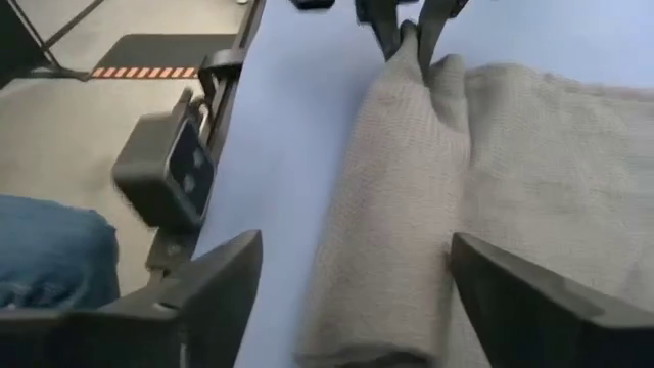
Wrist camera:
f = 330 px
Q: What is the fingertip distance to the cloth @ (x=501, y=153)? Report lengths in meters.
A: 0.149
